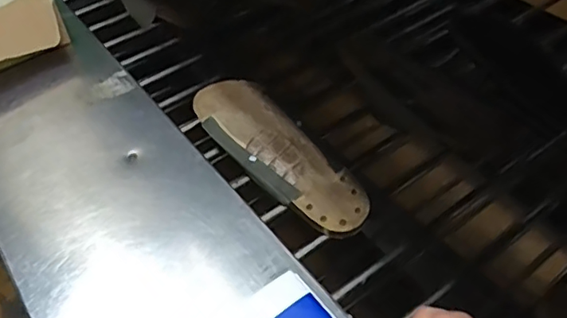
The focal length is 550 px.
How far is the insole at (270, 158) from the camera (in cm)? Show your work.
Edge pixels: (205, 86), (358, 231)
Actual size: about 24.7 cm
Size in pixels = sqrt((358 - 205)^2 + (231 - 86)^2) = 211 px
Depth = focal length * actual size / size in pixels = 550 * 24.7 / 211 = 64.4 cm
